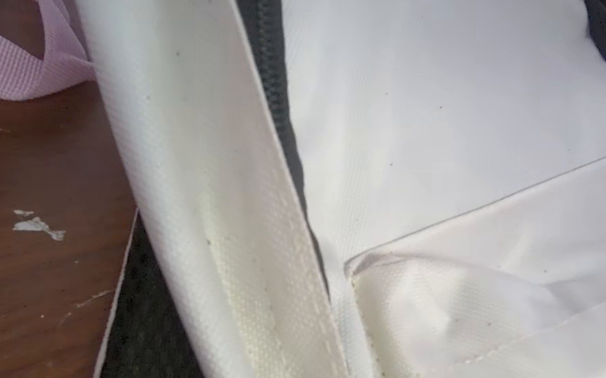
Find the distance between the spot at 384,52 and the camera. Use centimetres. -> The camera is 18.7 centimetres from the spot at 384,52.
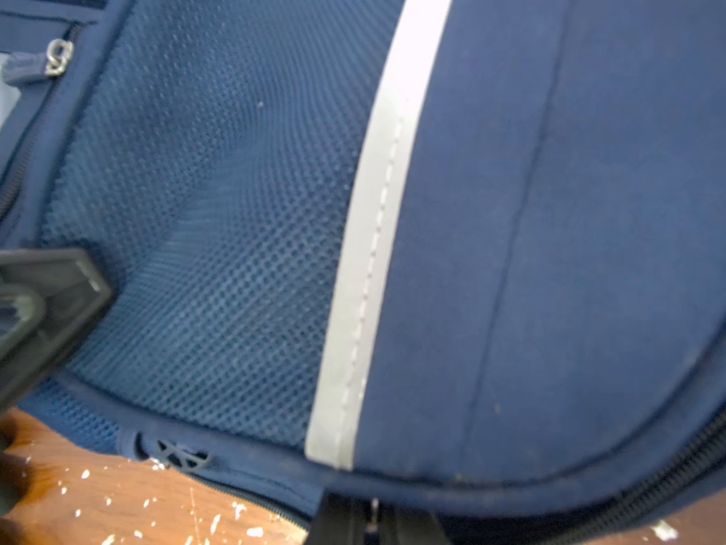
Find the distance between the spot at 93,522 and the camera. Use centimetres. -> The camera is 19.9 centimetres from the spot at 93,522.
